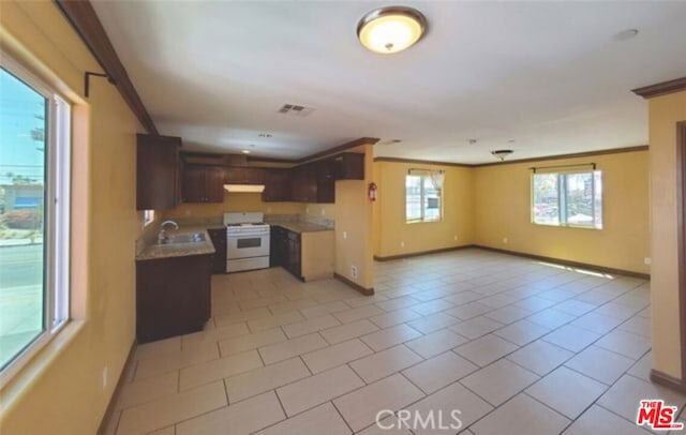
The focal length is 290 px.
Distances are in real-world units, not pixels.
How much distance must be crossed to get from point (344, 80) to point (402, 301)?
3.15 metres

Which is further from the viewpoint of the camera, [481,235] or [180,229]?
[481,235]

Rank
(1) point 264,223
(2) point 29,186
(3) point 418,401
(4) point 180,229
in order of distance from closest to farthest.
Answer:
(2) point 29,186 → (3) point 418,401 → (4) point 180,229 → (1) point 264,223

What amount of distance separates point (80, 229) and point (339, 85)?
2.00m

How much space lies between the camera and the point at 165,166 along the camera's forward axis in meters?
3.14

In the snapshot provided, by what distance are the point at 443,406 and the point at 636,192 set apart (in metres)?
5.95

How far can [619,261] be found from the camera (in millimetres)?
5594

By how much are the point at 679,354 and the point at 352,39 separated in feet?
11.2

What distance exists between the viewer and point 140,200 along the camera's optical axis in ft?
9.99

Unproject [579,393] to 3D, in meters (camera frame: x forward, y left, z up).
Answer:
(2.26, -1.83, -1.37)

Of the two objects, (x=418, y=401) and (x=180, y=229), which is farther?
(x=180, y=229)

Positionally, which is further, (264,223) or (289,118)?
(264,223)

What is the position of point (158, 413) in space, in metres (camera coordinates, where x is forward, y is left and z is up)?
(2.05, 1.30, -1.37)

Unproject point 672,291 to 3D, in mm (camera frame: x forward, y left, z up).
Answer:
(2326, -2626, -593)

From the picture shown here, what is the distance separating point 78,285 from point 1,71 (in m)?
1.09

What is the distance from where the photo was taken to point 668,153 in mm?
2299

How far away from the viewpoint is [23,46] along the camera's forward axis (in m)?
1.06

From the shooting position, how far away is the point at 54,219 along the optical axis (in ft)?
4.95

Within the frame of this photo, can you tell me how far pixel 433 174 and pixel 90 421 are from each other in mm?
7417

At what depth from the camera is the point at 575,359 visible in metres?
2.74

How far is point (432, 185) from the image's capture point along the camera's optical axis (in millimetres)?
7703

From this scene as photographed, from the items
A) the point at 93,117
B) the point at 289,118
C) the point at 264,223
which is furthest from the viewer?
the point at 264,223

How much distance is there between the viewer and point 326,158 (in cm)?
553
